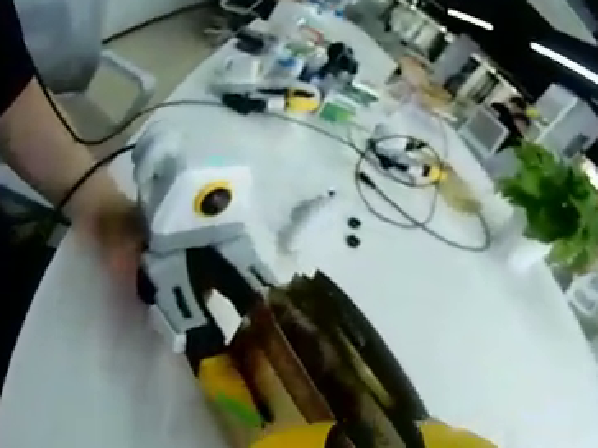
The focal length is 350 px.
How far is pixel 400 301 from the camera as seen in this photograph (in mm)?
463

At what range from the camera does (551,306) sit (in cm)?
75.9

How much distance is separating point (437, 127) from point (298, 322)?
1493 millimetres

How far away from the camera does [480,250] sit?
0.742m

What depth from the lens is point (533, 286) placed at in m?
0.773

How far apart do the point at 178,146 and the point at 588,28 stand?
4194 millimetres

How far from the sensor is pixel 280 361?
162mm

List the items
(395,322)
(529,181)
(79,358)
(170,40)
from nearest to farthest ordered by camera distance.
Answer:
(79,358)
(395,322)
(529,181)
(170,40)

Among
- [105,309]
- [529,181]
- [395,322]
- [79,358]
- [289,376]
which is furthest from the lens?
[529,181]

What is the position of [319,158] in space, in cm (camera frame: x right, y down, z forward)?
(3.6, -12.4, 65.1)

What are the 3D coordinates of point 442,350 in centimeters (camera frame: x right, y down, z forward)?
(19.5, 17.3, 42.8)

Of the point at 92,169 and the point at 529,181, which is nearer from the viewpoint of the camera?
the point at 92,169

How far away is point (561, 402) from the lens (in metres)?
0.462

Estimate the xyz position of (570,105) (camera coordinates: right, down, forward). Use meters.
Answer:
(3.858, -1.944, 3.807)

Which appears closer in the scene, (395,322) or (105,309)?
(105,309)

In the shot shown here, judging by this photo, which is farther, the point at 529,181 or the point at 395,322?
the point at 529,181

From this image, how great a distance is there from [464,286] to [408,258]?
5.45 inches

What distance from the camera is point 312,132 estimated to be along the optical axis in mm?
726

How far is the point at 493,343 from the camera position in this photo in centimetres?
49.7

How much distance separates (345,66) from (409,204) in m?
0.467

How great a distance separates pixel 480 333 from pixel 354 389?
1.541 feet

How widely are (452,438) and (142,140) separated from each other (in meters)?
0.235

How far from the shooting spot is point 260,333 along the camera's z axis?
173 mm
